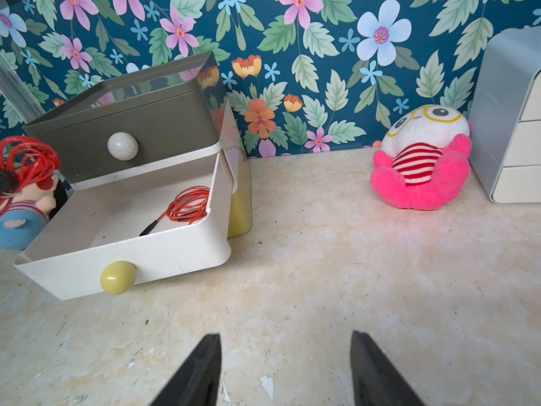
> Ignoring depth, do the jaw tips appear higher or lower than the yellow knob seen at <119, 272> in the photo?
lower
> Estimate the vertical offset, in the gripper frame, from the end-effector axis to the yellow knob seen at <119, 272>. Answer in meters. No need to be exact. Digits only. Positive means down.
0.07
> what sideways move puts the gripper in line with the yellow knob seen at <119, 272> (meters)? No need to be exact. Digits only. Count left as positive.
0.15
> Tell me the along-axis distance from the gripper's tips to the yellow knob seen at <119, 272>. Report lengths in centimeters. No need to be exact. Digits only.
11
